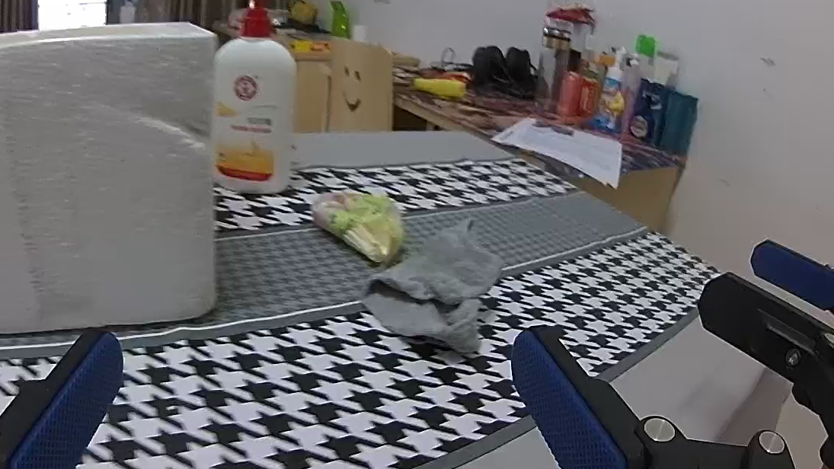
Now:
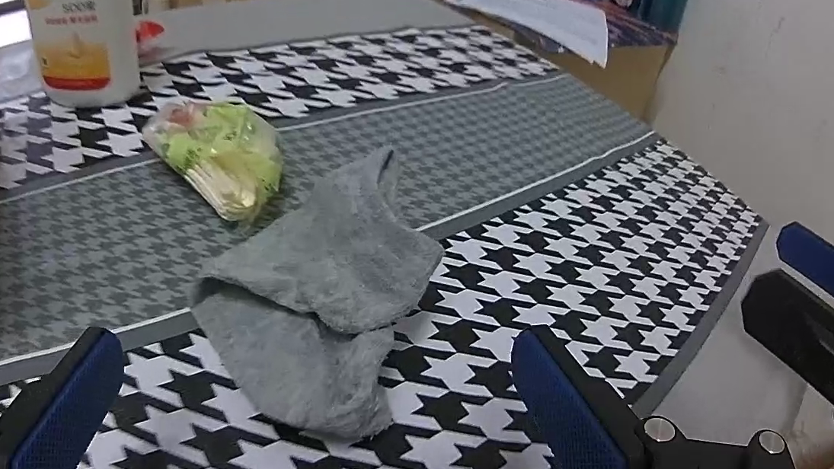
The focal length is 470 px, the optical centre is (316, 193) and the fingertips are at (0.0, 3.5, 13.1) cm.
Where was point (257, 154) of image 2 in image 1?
[392, 223]
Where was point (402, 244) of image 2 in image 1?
[482, 260]
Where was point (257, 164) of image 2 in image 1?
[392, 229]
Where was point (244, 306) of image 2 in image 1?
[392, 300]
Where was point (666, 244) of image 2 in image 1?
[645, 289]
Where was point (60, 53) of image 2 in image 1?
[238, 151]
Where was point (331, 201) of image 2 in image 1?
[439, 246]
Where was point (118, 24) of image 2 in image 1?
[284, 138]
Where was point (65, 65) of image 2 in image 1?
[241, 160]
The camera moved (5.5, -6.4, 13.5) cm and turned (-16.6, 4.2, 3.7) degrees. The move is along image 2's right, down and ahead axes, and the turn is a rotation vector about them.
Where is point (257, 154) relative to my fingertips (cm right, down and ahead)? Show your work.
Same point in image 1: (392, 223)
Lens distortion: small
Without the rotation = (392, 223) rotated by (16.6, -4.2, -3.7) degrees = (356, 81)
Shift in x = 356 - 257 = 99 px
Pixels from centre = 356 - 316 = 40 px
Depth = (focal length * move right - pixels from centre * move ahead) / shift = (470 * 5.5 - 40 * 13.5) / 99 = (2585 - 540) / 99 = 2045 / 99 = 20.7 cm
Right of the camera = (x - centre x) * depth / focal length = (257 - 316) * 20.7 / 470 = -2.6 cm
Down from the camera = (y - centre y) * depth / focal length = (154 - 193) * 20.7 / 470 = -1.7 cm
Offset = (right, down, depth) - fingertips = (-2.6, -1.7, 20.7) - (0.0, 3.5, 13.1) = (-2.6, -5.2, 7.6) cm
Between the fingers? no
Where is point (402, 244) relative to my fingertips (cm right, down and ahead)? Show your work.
Same point in image 1: (482, 260)
Lens distortion: small
Without the rotation = (482, 260) rotated by (16.6, -4.2, -3.7) degrees = (444, 113)
Shift in y = 113 - 244 = -131 px
Pixels from centre = 113 - 193 = -80 px
Depth = (focal length * move down - pixels from centre * move ahead) / shift = (470 * (-6.4) - (-80) * 13.5) / (-131) = (-3008 - (-1080)) / (-131) = -1928 / (-131) = 14.7 cm
Right of the camera = (x - centre x) * depth / focal length = (402 - 316) * 14.7 / 470 = 2.7 cm
Down from the camera = (y - centre y) * depth / focal length = (244 - 193) * 14.7 / 470 = 1.6 cm
Offset = (right, down, depth) - fingertips = (2.7, 1.6, 14.7) - (0.0, 3.5, 13.1) = (2.7, -1.9, 1.6) cm
Between the fingers? no
